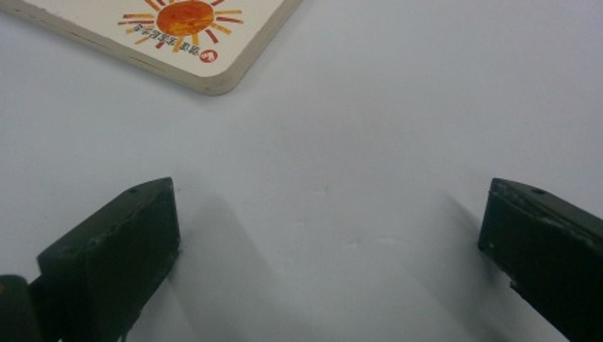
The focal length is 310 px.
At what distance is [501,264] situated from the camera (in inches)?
3.02

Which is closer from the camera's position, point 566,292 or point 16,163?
point 566,292

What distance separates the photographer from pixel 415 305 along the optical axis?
8.8 cm

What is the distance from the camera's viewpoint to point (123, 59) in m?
0.128

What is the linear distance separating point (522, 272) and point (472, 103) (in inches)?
2.86

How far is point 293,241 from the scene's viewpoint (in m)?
0.096

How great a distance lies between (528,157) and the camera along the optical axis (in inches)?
4.32

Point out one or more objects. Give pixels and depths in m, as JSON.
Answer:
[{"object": "book", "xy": [206, 36], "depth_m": 0.121}]

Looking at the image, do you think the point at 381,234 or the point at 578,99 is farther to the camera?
the point at 578,99

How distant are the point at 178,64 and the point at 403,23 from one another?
0.328 feet

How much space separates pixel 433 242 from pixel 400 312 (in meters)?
0.024

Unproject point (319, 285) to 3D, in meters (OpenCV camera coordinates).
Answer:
(0.005, 0.034, 0.090)

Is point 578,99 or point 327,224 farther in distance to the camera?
point 578,99

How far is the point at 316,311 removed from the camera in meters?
0.087

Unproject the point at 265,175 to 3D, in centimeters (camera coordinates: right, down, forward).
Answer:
(-1.2, 0.2, 10.6)

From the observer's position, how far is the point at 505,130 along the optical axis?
11.5 cm

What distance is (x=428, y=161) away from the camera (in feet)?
0.357

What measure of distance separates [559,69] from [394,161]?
0.285 ft
